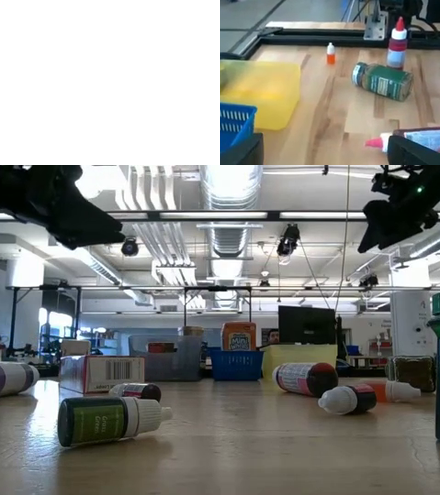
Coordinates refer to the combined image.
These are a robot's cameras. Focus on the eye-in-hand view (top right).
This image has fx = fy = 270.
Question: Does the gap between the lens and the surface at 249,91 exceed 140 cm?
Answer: no

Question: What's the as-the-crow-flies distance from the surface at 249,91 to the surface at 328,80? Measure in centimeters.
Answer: 17

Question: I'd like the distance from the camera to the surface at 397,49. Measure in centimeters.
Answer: 57

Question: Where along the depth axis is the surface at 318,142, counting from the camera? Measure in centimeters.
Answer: 42

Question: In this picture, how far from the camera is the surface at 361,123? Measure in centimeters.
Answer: 46

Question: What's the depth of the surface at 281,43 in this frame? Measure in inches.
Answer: 29

